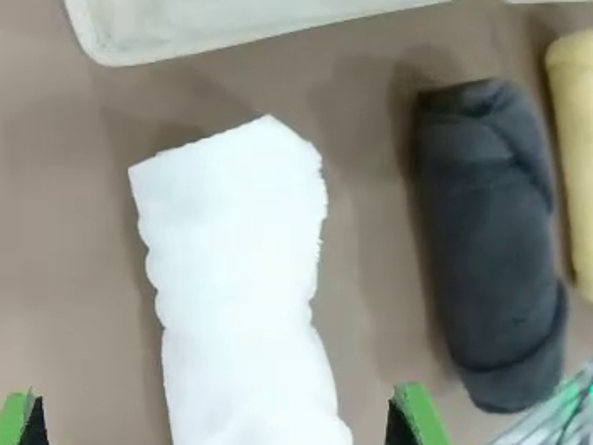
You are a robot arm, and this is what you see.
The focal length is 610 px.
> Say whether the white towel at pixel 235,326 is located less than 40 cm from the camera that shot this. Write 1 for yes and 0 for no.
1
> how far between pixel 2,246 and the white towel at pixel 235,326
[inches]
About 4.4 in.
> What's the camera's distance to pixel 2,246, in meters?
0.252 m or so.
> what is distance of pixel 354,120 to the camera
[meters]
Roughly 0.354 m.
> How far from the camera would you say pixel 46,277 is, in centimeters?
Around 26.3 cm.
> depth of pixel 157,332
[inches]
It's roughly 11.6 in from the lens.
